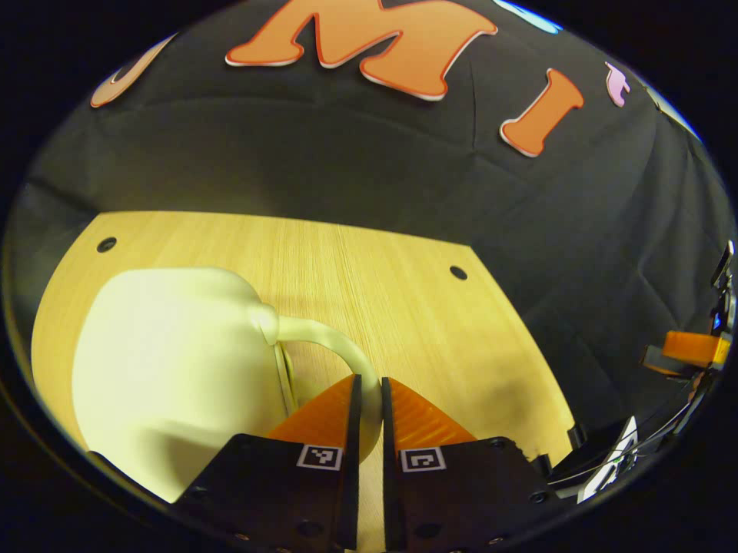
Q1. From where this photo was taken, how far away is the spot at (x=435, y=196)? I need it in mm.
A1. 547 millimeters

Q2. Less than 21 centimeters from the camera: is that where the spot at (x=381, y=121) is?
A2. no

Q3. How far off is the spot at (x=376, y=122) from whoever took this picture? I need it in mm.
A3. 360 millimeters

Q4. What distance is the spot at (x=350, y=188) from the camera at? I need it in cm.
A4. 49.0 centimeters

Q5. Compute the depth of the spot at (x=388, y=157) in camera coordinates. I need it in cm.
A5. 43.4 centimeters

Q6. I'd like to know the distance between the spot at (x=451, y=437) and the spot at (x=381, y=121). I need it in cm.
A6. 48.2 centimeters

